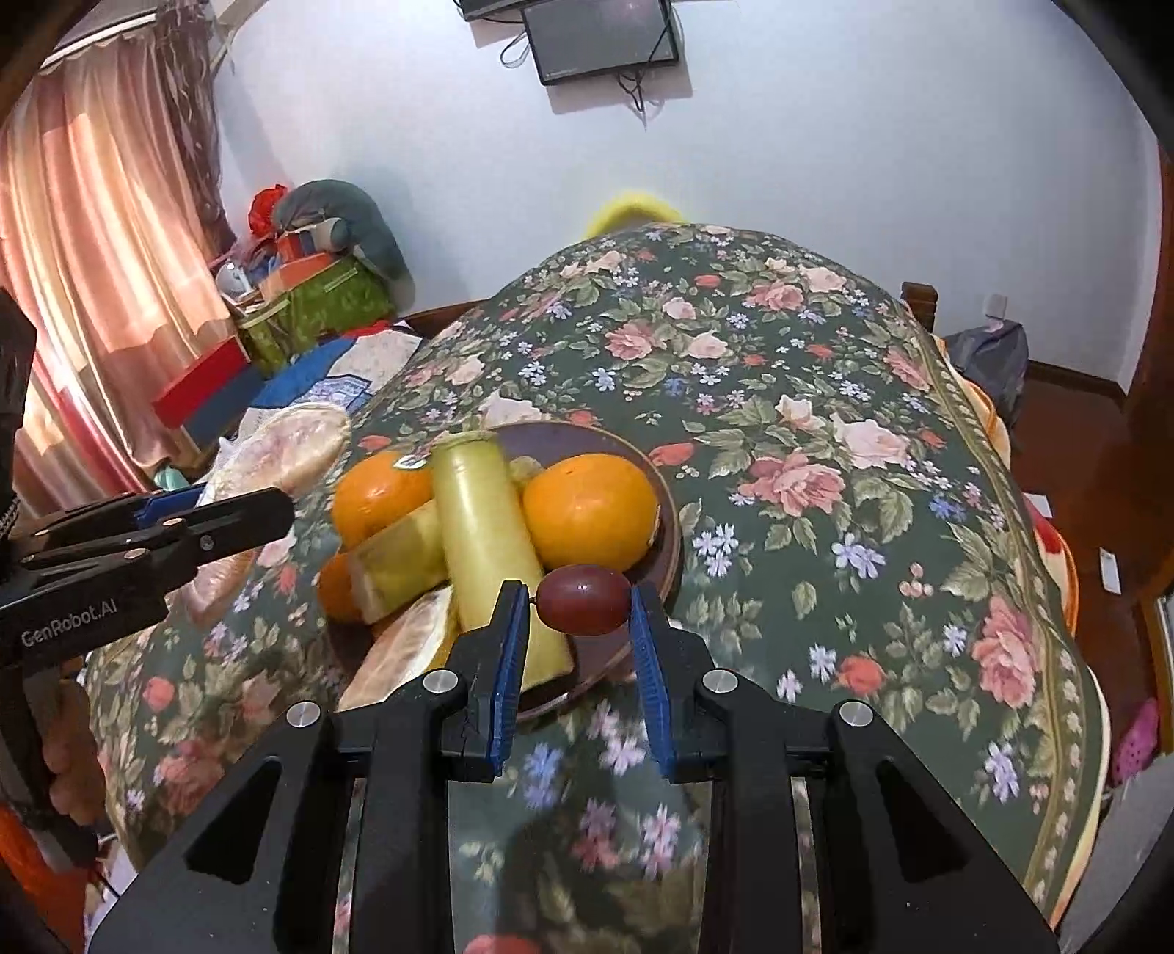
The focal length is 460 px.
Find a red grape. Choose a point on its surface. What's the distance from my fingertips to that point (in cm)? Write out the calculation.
Where the fingertips would meet: at (577, 612), depth ≈ 12.9 cm
Red grape: at (583, 599), depth ≈ 11.4 cm
Ahead = object depth - fingertip depth = 11.4 - 12.9 = -1.5 cm
Right of the fingertips ≈ 0.2 cm
Down from the fingertips ≈ -0.7 cm
Straight-line distance = √(ahead² + right² + down²) = √((-1.5)² + 0.2² + (-0.7)²) = 1.7 cm
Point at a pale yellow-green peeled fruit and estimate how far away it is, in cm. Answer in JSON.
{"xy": [487, 536], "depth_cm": 16.8}
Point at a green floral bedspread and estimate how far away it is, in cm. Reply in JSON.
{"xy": [806, 410], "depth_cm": 27.6}
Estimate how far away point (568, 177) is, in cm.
115.2
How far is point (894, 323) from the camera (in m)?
0.35
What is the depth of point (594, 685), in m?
0.17
